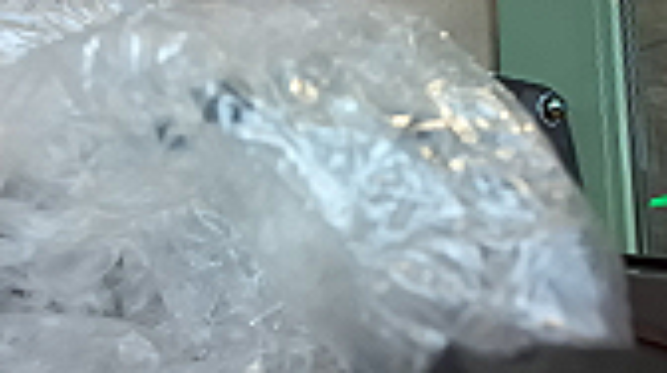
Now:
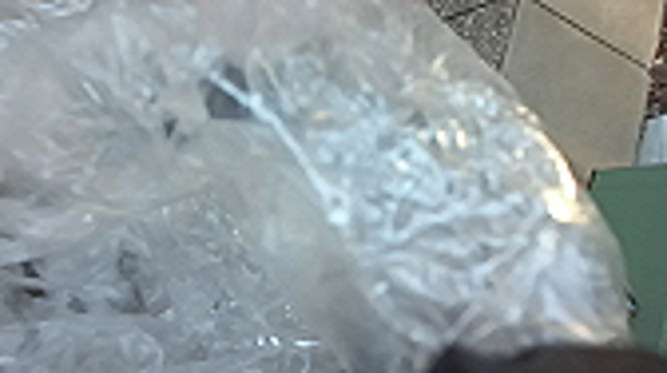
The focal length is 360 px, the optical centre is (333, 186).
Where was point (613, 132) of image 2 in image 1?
out of view
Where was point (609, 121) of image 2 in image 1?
out of view
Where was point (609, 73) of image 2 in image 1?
out of view
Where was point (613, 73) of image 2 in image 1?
out of view
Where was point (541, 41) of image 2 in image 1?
out of view
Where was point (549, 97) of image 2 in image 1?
out of view
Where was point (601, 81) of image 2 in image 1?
out of view
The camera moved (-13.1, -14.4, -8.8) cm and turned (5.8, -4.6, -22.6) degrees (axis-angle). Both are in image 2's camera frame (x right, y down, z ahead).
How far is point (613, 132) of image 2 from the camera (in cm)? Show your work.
Match in image 1: out of view, so can't triangulate
Depth ≈ 121.6 cm
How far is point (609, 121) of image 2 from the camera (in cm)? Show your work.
Match in image 1: out of view, so can't triangulate
Depth ≈ 121.7 cm
